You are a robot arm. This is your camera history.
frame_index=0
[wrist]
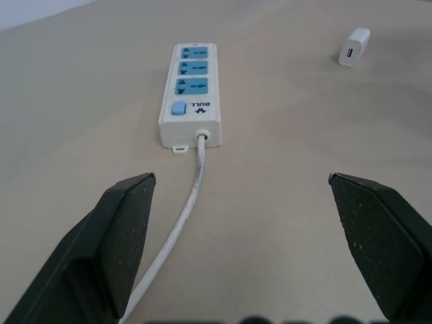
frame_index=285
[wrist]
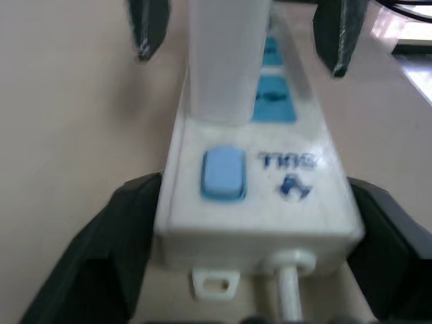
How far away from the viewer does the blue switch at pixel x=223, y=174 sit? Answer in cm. 8.0 centimetres
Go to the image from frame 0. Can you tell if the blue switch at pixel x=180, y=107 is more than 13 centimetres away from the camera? Yep
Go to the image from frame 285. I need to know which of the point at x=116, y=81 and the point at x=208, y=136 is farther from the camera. The point at x=116, y=81
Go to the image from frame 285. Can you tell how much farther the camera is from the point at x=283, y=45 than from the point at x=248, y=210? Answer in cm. 6.4 centimetres
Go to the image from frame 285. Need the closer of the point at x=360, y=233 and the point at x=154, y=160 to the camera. The point at x=360, y=233
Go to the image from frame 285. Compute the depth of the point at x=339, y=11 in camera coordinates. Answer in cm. 9.3 centimetres
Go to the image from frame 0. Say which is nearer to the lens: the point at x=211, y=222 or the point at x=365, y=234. The point at x=365, y=234
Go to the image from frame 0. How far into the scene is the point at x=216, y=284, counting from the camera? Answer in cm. 17.4 centimetres
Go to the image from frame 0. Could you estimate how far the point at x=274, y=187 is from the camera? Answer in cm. 22.9 centimetres
